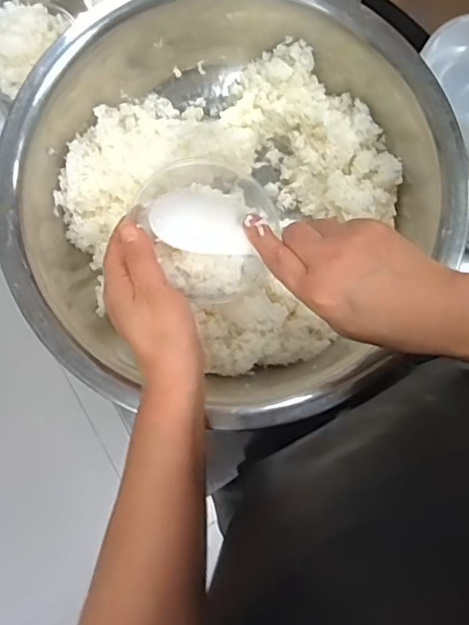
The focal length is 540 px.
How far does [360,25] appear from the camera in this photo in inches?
17.45

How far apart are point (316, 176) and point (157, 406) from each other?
0.282 metres

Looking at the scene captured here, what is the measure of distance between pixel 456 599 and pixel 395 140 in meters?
0.398

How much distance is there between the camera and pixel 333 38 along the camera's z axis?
0.470 metres

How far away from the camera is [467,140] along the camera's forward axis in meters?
0.537

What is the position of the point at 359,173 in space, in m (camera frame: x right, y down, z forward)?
(0.122, -0.140, 0.509)

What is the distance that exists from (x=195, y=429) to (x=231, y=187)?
0.926 feet

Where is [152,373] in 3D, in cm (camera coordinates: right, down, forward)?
(-5.4, 3.5, 36.9)

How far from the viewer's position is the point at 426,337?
33.2 centimetres

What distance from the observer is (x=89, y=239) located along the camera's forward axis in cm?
51.2

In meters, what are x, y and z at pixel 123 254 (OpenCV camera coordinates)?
(-0.078, -0.045, 0.375)

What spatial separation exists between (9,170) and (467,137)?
17.66 inches

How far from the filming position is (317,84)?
0.515 m

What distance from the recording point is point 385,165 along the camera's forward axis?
19.72 inches

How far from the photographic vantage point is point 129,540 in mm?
354

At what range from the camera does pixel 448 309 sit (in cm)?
32.6

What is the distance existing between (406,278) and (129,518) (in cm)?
22.5
